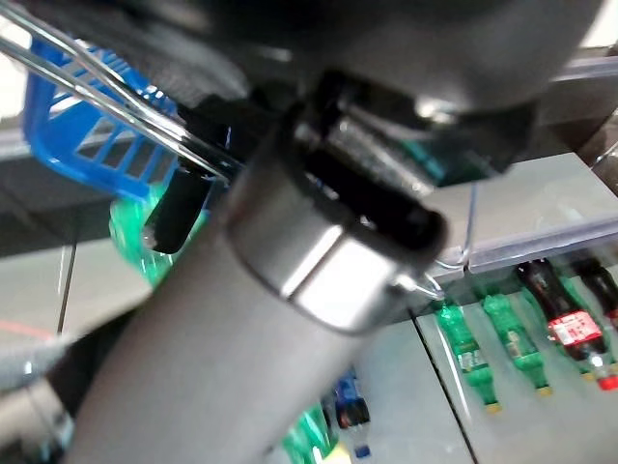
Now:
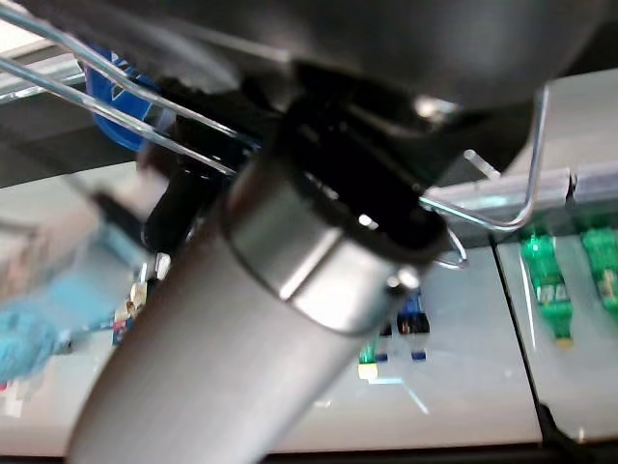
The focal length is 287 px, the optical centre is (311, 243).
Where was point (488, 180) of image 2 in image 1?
hidden
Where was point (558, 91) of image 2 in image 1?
hidden
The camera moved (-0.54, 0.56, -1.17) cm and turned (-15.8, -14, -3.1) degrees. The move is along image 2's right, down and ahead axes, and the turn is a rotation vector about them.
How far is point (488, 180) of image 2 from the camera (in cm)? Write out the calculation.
Same point in image 1: hidden, so can't triangulate
Depth by eye ≈ 42.0 cm
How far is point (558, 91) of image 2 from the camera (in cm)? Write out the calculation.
Same point in image 1: hidden, so can't triangulate
Depth by eye ≈ 64.0 cm
